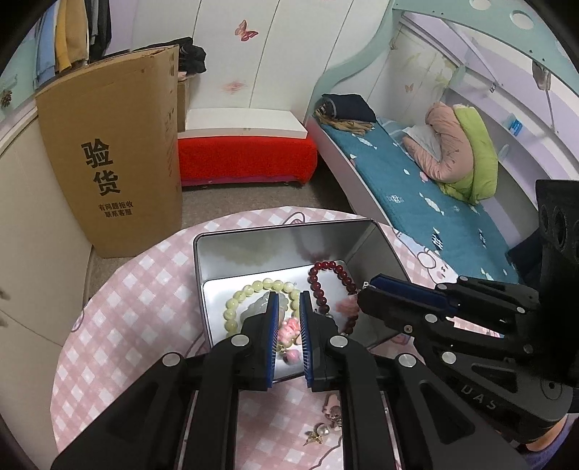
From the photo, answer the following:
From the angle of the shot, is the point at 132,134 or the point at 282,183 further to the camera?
the point at 282,183

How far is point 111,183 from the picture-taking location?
55.6cm

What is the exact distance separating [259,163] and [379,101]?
1.050m

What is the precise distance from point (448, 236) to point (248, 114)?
1225 mm

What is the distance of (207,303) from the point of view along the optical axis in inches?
6.73

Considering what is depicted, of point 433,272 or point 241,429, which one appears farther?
point 433,272

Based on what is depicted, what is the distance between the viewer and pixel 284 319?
174mm

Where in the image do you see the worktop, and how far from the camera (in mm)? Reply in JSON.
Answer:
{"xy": [138, 300], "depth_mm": 156}

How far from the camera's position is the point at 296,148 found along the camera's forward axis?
1.130 metres

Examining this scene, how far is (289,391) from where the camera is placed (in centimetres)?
14.7

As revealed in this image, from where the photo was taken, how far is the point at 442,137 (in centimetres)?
105.3

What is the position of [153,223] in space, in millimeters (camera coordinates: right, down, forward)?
(-551, -75, 775)

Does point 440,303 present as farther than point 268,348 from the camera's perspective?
Yes

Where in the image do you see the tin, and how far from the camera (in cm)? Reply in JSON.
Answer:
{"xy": [290, 250], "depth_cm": 18.0}

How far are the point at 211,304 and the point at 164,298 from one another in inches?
1.72

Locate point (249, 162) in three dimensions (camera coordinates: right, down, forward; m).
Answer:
(-0.218, -0.424, 1.119)

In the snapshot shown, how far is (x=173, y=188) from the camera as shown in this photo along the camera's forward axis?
0.778 meters

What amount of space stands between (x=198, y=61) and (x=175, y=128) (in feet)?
1.241

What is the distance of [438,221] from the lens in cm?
88.8

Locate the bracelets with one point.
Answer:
[328, 286]
